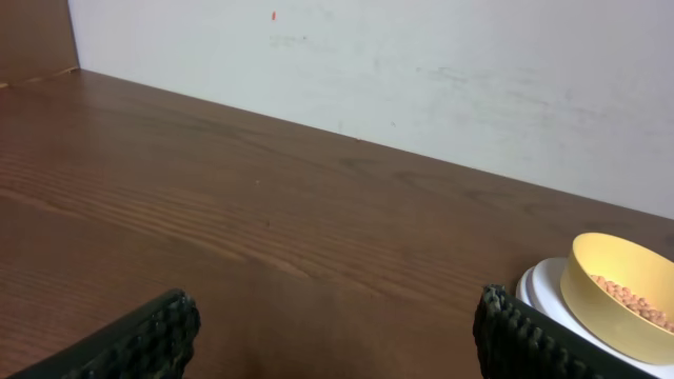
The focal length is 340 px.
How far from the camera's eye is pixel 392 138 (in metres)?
0.606

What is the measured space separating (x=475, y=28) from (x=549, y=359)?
1.738ft

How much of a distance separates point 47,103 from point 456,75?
0.602 metres

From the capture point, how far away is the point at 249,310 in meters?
0.275

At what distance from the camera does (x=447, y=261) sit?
1.243 feet

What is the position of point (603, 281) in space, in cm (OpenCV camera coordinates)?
(25.5, 8.9, 32.9)

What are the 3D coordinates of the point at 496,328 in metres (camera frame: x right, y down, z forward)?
(0.041, 0.036, 0.089)

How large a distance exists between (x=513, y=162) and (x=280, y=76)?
0.429 meters

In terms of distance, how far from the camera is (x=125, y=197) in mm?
354

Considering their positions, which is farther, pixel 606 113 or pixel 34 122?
pixel 606 113

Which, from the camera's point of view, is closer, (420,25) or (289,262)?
(289,262)

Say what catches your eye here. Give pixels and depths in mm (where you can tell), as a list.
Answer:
- pale wall [421, 53]: 526 mm
- bowl [621, 295]

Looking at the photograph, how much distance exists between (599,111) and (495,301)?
0.594 meters

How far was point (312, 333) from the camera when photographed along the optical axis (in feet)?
0.885

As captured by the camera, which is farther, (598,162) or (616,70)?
(598,162)

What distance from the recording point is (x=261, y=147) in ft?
1.663

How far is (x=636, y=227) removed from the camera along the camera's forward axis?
55.0 centimetres

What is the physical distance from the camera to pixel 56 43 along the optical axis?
560mm
